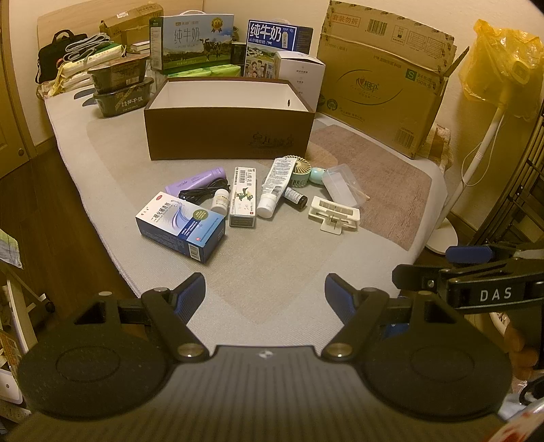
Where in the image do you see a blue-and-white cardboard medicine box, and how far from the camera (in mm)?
[181,226], 334 mm

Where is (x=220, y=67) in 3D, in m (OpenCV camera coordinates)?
(-0.159, -0.524, 0.783)

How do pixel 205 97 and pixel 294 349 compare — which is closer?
pixel 294 349

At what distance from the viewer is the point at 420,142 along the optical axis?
617 mm

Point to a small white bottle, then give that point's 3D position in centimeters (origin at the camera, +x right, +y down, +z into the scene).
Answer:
(220, 200), at (-7.2, -2.4, 40.2)

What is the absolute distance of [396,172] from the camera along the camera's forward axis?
1.936ft

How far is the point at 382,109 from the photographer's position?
64.6cm

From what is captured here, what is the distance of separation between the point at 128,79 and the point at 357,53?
697 millimetres

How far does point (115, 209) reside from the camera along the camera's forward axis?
396 mm

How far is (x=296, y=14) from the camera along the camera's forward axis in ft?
3.951

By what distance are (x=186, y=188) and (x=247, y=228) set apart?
13.3cm

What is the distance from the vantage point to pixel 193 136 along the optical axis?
477 mm

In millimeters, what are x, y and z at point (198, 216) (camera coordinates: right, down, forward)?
(-95, 2, 350)

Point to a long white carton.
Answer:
[243,197]

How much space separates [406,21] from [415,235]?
575 mm

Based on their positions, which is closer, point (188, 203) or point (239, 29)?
point (188, 203)

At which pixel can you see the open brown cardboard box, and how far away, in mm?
[228,134], 488 mm

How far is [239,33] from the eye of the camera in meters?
1.531

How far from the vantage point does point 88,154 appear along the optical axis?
0.503 metres

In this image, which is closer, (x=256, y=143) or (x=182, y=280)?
(x=182, y=280)

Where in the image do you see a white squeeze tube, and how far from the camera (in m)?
[275,188], 0.434 m

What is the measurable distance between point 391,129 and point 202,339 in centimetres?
71.9
